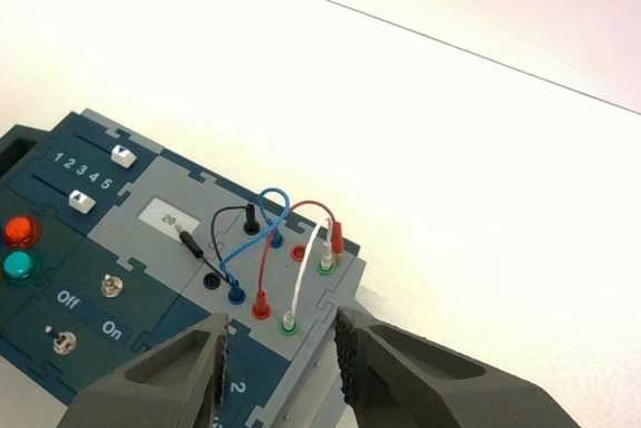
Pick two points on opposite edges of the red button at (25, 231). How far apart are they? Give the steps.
True span ≈ 2.8 cm
Opposite edges: (3, 231), (39, 231)
Span in the image = 39 − 3 = 36 px
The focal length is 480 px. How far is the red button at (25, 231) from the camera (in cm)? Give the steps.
Distance = focal length × true span / span in the image = 480 × 2.8 / 36 = 37.3 cm
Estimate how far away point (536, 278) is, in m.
0.450
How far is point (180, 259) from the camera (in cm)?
38.1
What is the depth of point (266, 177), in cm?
52.1
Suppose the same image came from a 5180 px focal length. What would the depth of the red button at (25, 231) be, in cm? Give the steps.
Distance = focal length × true span / span in the image = 5180 × 2.8 / 36 = 402.9 cm
